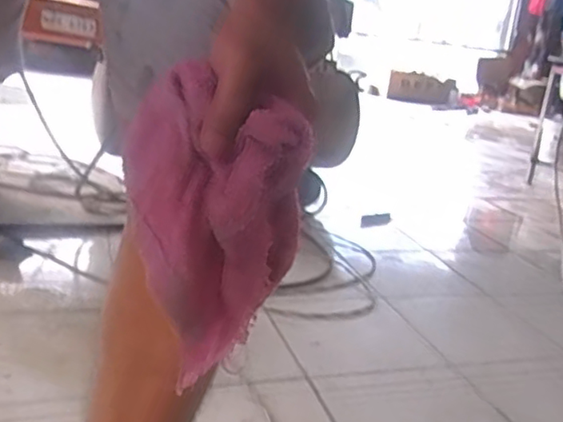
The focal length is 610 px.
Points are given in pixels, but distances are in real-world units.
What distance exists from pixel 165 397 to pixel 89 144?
1788 mm

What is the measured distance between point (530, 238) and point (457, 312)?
1320mm

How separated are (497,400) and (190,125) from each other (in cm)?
99.6

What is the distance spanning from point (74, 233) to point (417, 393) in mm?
1064

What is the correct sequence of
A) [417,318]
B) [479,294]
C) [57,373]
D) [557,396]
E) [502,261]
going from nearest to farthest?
[57,373]
[557,396]
[417,318]
[479,294]
[502,261]

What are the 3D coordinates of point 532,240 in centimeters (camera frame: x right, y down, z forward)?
(108.7, 13.0, 262.1)

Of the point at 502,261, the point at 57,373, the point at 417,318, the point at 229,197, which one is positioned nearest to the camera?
the point at 229,197

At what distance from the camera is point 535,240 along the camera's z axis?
8.551ft

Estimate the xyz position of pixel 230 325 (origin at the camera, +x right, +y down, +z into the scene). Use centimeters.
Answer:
(-3.4, 7.7, 41.3)

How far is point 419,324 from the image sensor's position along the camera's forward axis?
1408 mm

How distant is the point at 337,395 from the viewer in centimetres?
107.6

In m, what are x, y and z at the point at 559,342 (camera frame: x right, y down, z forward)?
(0.656, 0.311, 1.424)

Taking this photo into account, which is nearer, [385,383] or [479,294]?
[385,383]

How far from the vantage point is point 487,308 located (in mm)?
1531

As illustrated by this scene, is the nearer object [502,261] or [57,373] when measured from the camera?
[57,373]

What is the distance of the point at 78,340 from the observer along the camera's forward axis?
113.1 centimetres

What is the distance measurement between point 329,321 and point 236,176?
1.020 metres

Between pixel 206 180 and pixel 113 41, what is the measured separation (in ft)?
0.523

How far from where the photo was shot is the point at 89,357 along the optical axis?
43.09 inches

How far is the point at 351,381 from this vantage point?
1.123 meters

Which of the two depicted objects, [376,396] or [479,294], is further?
[479,294]

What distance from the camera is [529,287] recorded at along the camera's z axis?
1737mm

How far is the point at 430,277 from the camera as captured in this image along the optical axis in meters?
1.657
